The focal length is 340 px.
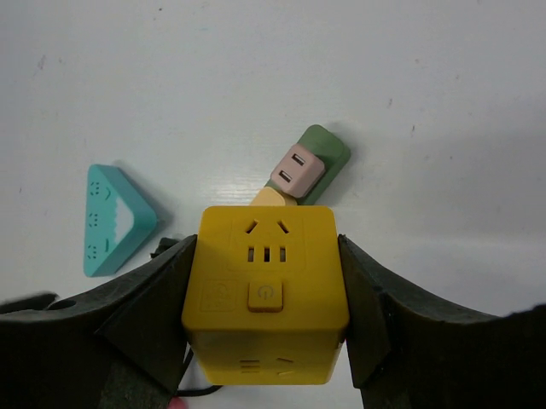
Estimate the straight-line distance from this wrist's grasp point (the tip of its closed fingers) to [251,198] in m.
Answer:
0.238

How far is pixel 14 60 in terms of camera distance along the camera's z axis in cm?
59.3

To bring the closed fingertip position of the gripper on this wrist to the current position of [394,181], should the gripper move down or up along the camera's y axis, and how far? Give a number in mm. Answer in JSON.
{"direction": "up", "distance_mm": 39}

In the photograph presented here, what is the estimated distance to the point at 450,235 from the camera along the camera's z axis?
0.302 meters

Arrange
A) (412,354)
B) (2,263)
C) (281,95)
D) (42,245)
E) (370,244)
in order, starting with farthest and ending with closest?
1. (2,263)
2. (42,245)
3. (281,95)
4. (370,244)
5. (412,354)

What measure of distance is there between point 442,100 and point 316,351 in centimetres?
27.9

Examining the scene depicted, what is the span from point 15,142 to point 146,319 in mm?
655

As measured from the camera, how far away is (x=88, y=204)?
0.445 meters

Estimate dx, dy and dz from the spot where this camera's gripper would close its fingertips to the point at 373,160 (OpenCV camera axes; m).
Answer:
(0.098, -0.060, 0.184)

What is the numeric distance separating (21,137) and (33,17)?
0.214 meters

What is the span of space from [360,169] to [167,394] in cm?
27.7

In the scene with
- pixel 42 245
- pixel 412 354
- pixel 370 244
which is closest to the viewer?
pixel 412 354

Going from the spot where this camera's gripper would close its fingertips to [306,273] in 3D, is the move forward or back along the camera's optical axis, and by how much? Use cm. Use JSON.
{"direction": "back", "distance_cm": 2.4}

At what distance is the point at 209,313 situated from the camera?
11.4 centimetres

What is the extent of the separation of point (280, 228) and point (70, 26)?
23.72 inches

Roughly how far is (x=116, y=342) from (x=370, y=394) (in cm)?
6.8

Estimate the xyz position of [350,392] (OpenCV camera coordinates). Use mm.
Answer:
(69, 186, 326)

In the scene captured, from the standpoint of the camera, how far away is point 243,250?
13.2 centimetres

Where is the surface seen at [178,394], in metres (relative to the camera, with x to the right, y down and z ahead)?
(-0.122, 0.233, 0.402)

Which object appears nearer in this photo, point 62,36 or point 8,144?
point 62,36

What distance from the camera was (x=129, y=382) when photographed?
0.081 metres

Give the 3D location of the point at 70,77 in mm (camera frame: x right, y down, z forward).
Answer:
(-333, -199, 528)

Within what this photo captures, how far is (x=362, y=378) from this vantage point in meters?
0.100

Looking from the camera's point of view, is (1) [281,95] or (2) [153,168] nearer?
(1) [281,95]

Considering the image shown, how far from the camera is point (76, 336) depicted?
6.0cm

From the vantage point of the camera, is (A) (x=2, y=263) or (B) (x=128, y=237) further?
(A) (x=2, y=263)

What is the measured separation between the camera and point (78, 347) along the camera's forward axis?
0.060 meters
